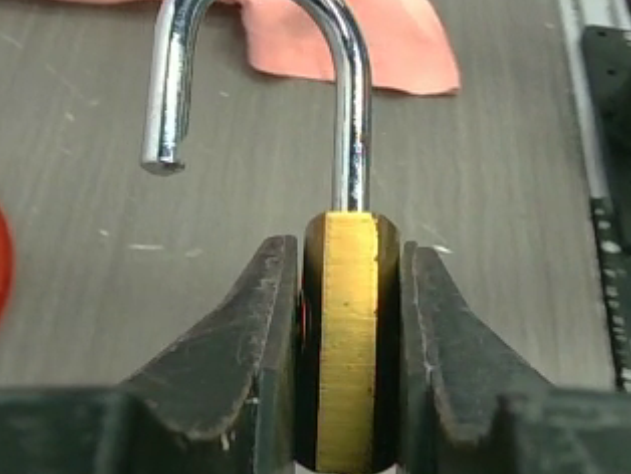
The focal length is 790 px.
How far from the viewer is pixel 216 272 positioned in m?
0.444

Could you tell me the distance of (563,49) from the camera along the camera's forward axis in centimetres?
57.8

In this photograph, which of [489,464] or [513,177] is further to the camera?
[513,177]

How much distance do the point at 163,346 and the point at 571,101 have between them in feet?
1.087

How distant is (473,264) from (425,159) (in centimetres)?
7.9

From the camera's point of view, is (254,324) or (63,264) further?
(63,264)

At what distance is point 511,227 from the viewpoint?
486 mm

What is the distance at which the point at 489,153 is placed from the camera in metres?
0.514

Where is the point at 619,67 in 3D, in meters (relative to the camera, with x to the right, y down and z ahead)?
(0.225, -0.125, 0.562)

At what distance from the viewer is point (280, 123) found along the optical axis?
1.656 feet

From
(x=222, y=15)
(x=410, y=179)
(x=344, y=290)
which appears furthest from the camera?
(x=222, y=15)

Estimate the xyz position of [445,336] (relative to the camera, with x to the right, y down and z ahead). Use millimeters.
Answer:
(16, 12, 98)

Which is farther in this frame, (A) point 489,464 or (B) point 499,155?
(B) point 499,155

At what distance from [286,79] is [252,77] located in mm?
23

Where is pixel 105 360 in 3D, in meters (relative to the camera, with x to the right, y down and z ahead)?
(-0.105, 0.062, 0.409)

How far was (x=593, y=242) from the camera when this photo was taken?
1.602 feet

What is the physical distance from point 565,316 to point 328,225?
366 millimetres

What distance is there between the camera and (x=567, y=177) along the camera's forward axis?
1.681 feet

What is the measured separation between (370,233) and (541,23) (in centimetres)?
52.5

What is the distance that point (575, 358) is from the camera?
17.45 inches

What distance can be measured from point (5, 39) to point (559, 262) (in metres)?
0.381

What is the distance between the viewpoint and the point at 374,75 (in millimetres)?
524

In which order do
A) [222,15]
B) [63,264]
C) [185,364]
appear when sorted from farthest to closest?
[222,15] → [63,264] → [185,364]
